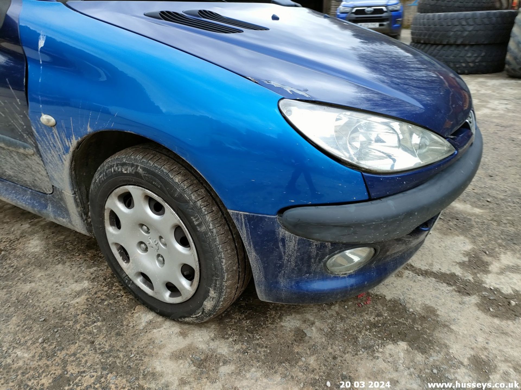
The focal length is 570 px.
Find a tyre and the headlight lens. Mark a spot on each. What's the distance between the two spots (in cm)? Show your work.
Tyre: pixel (167, 234), depth: about 175.8 cm
Headlight lens: pixel (366, 137), depth: about 155.7 cm
Offset across the image: about 63.6 cm
Depth offset = 175.8 - 155.7 = 20.1 cm
Distance = sqrt(offset across the image^2 + depth offset^2) = sqrt(63.6^2 + 20.1^2) = 66.7 cm
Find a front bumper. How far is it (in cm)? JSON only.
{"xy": [344, 229], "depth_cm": 154.4}
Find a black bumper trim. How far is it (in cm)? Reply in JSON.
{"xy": [386, 208], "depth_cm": 155.2}
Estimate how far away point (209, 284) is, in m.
1.743
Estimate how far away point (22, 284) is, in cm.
213.4
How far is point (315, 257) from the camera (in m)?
1.619
